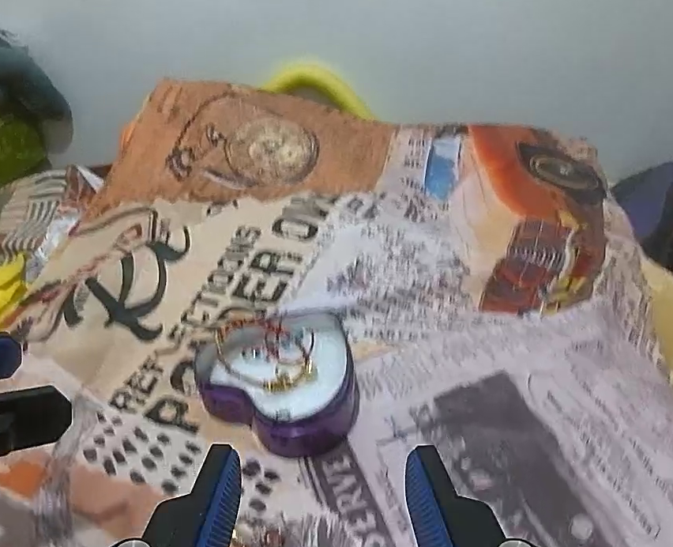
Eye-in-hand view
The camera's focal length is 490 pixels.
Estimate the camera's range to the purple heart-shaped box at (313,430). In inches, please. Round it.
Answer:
Approx. 10 inches
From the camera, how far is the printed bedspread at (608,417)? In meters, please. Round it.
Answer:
Approx. 0.26 meters
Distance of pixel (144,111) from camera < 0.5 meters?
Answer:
No
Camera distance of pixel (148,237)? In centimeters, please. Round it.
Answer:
Approx. 56 centimeters
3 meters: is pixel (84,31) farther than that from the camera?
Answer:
No
